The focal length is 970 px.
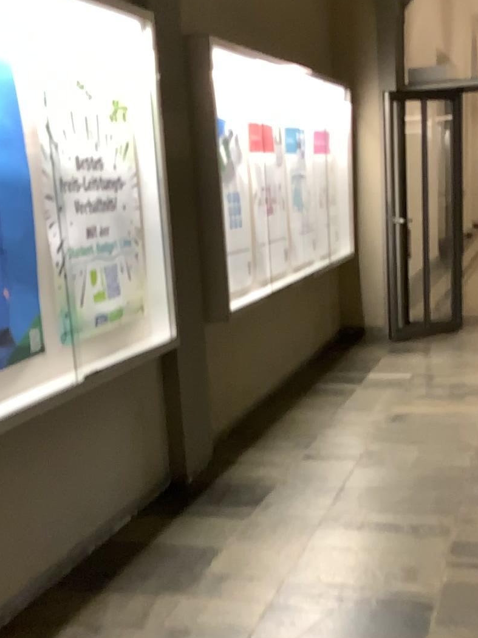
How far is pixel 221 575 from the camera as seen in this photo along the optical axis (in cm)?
362

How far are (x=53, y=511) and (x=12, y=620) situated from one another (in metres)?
0.50

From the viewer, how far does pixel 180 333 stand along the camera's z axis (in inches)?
185

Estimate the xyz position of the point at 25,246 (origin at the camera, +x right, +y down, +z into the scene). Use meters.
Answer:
(-0.76, -0.25, 3.49)

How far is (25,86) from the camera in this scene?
3.52 metres

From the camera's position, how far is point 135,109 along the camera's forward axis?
14.4ft

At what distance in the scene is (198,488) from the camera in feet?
15.5

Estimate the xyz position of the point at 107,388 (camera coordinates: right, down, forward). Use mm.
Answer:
(-563, 297, 4161)

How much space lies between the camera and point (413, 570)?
353 cm

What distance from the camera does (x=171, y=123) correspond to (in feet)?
15.4

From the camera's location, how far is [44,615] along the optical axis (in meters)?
3.38

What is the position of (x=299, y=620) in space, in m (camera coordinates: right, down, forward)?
(0.20, 1.01, 3.19)

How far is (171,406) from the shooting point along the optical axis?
470 cm
